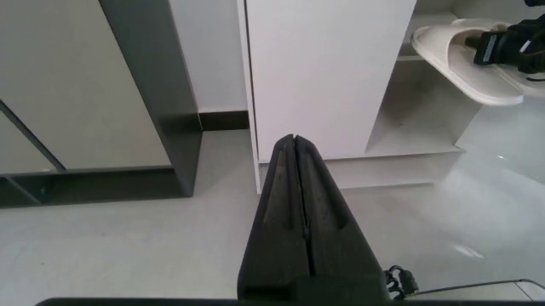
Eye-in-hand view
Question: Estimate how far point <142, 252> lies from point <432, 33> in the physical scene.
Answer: 673 millimetres.

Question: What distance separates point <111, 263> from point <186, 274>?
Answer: 167 millimetres.

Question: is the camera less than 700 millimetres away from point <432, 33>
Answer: Yep.

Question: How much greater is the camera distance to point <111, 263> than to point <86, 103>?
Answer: 126 millimetres.

